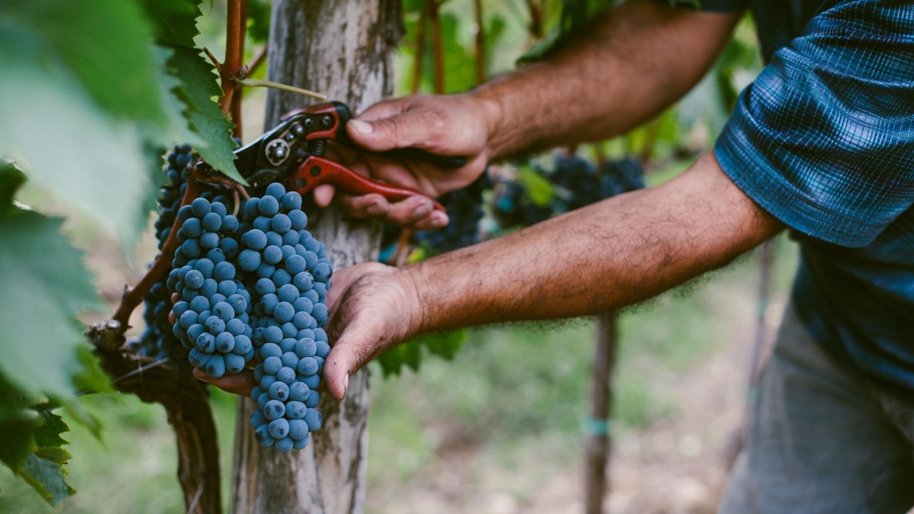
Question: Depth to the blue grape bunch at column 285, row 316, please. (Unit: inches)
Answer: It's roughly 28.5 inches from the lens.

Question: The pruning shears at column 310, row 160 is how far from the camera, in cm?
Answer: The pruning shears at column 310, row 160 sits about 84.4 centimetres away.

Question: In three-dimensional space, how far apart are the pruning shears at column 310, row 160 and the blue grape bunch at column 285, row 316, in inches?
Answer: They're about 6.8 inches apart.

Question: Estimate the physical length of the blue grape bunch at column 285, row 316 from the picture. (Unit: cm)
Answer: It's about 19.4 centimetres long.

